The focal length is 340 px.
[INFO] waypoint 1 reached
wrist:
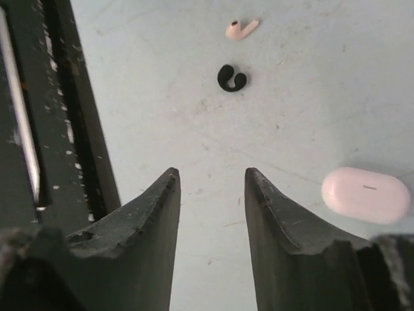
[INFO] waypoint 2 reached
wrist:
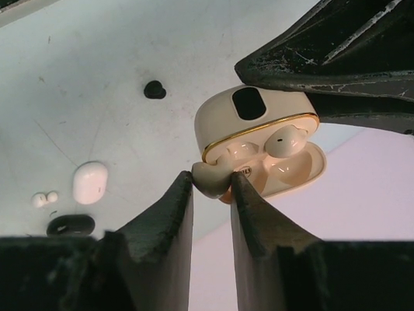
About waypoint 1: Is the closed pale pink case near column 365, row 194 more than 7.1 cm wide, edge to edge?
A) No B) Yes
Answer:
A)
